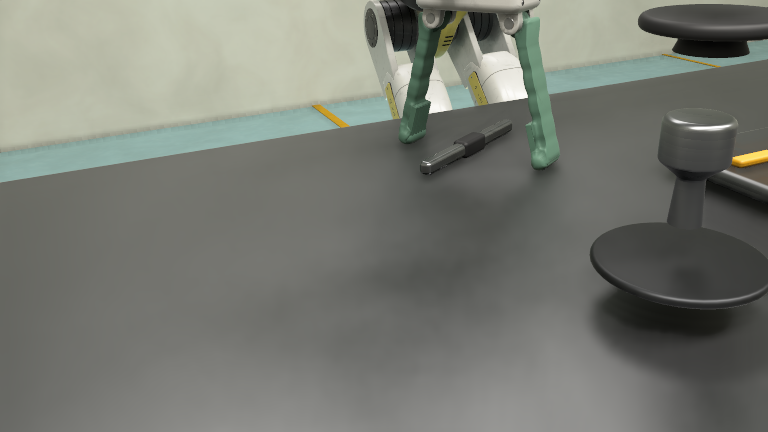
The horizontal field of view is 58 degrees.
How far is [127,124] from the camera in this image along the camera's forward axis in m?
3.70

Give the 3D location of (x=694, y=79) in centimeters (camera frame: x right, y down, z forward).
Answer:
(38.5, -16.9, 86.5)

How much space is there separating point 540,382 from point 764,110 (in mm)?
546

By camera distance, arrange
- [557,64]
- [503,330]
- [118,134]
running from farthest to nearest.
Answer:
1. [557,64]
2. [118,134]
3. [503,330]

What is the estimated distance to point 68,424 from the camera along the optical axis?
323mm

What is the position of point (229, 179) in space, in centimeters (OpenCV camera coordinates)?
(-13.5, -3.2, 60.9)

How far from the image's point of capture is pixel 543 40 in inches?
178.40

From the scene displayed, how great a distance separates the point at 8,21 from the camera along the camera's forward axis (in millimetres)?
3313

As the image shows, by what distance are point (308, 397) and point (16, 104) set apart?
3.65 meters

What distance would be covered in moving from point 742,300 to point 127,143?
356.2 cm

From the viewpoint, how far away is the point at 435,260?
456mm

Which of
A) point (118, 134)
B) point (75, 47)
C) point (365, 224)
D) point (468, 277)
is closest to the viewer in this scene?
point (468, 277)

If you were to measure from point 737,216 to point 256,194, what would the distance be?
36.6 cm

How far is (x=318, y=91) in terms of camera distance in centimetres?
405.1

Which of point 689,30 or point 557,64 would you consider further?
point 557,64

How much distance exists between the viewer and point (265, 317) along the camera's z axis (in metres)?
0.40

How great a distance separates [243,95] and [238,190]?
3.43 m

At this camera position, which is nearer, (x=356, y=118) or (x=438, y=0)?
(x=438, y=0)

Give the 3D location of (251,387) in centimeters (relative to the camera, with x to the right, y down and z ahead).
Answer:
(-6.5, 8.4, 34.3)

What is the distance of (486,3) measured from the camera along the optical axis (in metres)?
0.56

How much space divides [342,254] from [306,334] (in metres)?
0.10

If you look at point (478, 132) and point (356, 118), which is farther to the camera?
point (356, 118)

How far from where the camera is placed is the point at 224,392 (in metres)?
0.34
